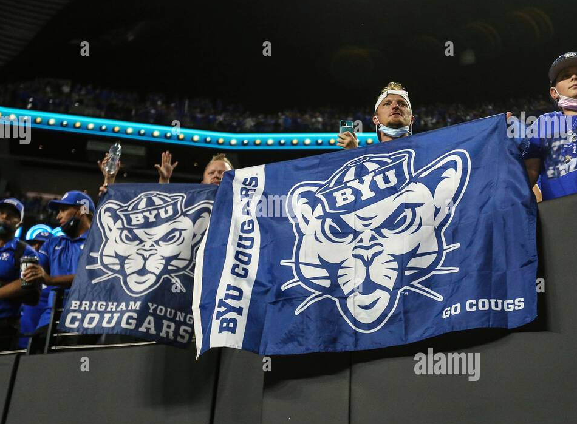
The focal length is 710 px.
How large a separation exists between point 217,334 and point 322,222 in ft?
2.67

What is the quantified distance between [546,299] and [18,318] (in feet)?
12.7

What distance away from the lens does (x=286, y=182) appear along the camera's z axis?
405 centimetres

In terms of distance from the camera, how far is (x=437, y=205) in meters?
3.47

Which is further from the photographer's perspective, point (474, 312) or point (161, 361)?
point (161, 361)

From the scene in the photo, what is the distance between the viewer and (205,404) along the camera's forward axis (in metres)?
3.87

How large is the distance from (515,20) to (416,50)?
2967mm

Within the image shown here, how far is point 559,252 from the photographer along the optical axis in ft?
10.3

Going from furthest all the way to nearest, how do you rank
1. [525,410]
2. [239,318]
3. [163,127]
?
[163,127] > [239,318] > [525,410]

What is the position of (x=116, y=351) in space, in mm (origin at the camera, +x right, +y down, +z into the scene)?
(-1042, 846, 4215)

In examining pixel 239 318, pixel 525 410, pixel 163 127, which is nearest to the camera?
pixel 525 410

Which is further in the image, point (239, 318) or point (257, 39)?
point (257, 39)

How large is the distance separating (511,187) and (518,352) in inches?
30.8

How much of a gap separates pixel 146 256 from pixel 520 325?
229 centimetres

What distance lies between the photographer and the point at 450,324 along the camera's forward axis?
316 centimetres

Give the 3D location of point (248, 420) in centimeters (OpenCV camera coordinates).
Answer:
(-21, 111, 371)

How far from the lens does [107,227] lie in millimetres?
4556

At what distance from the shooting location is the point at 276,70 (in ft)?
76.3

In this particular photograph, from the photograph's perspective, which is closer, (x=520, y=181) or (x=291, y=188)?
(x=520, y=181)

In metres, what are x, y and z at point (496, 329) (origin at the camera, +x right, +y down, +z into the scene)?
(0.92, 0.52, 3.12)

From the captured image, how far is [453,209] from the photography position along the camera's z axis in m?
3.43

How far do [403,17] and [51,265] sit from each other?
653 inches

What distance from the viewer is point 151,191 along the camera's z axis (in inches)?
182
